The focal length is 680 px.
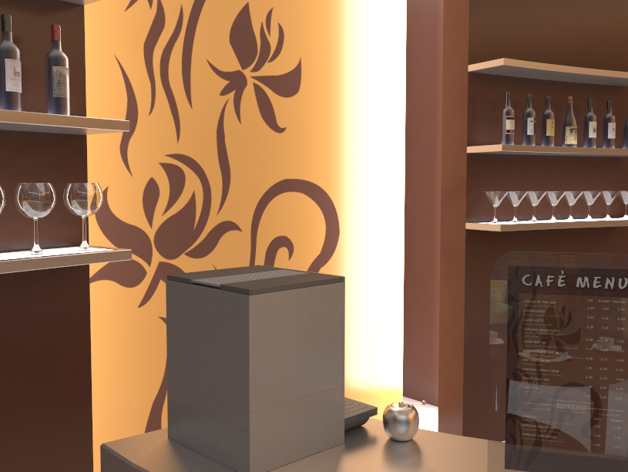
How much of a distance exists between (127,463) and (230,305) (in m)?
0.37

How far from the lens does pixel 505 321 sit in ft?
3.75

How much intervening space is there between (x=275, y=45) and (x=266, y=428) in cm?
297

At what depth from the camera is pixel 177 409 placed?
138cm

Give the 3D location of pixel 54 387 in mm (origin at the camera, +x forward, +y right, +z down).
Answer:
(2319, -890, 519)

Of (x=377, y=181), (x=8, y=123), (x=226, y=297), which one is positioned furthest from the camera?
(x=377, y=181)

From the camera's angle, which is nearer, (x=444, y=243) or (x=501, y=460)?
(x=501, y=460)

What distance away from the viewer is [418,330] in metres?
5.14

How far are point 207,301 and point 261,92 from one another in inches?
106

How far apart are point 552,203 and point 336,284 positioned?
2.99 m

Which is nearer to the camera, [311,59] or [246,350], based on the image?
[246,350]

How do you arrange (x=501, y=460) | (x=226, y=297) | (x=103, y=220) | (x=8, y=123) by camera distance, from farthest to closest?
(x=103, y=220), (x=8, y=123), (x=226, y=297), (x=501, y=460)

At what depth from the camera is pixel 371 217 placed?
4.44 meters

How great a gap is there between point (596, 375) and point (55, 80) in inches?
69.0

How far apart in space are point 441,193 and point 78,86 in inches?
90.0

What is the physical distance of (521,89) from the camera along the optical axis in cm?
401

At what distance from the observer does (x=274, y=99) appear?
3868 mm

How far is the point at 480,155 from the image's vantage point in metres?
3.87

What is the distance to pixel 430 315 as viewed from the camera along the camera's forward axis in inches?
199

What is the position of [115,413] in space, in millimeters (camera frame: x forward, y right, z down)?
(3344, -975, 871)

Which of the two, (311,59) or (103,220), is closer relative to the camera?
(103,220)

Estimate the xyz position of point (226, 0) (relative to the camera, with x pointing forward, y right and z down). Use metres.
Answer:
(3.62, -0.47, -1.26)

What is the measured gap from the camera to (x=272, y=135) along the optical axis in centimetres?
387
